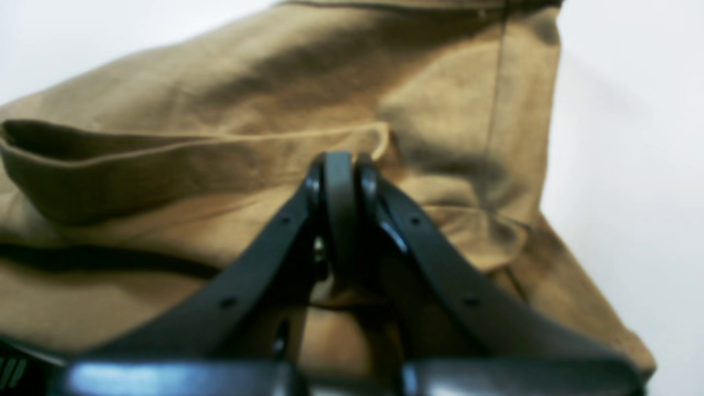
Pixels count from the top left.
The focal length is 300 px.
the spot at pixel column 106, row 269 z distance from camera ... 5.3in
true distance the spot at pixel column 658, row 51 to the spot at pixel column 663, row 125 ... 1.7in
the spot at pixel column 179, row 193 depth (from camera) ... 5.3in
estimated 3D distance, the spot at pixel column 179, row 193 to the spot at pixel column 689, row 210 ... 8.0in
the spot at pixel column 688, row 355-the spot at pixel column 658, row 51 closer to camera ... the spot at pixel column 688, row 355
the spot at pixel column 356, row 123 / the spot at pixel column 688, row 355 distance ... 5.7in
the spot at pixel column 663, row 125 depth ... 4.9in
